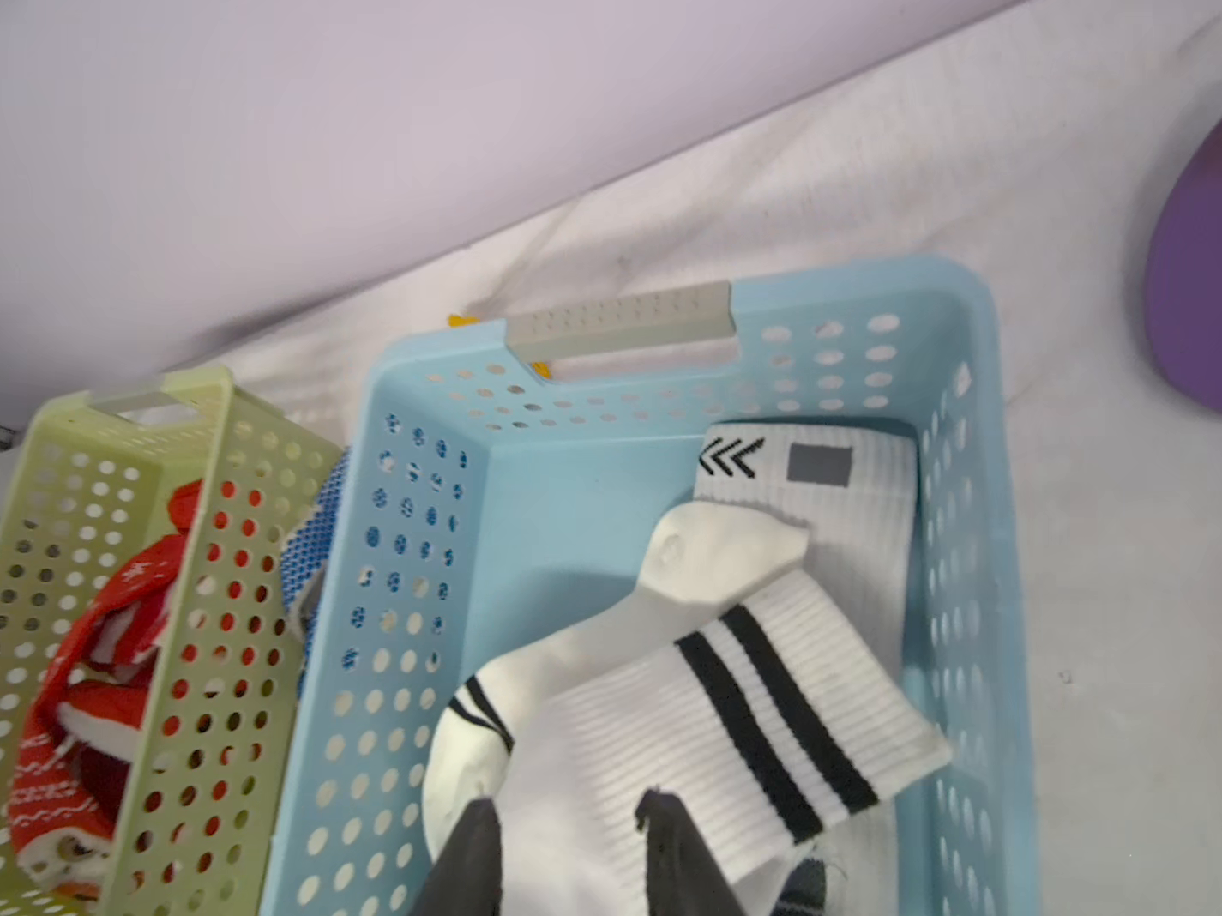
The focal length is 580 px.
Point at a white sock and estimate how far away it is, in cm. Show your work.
Location: (716, 551)
Opposite edges: (423, 788), (765, 513)
Span in pixels = √((765 − 423)² + (788 − 513)²) = 439 px
Physical span ≈ 17.1 cm
Distance from the camera = focal length × physical span / span in pixels = 580 × 17.1 / 439 = 22.6 cm
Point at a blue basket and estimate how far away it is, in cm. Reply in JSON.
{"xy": [516, 480], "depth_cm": 28.8}
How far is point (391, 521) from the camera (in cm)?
23.9
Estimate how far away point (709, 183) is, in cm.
29.0
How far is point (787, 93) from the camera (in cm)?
29.7
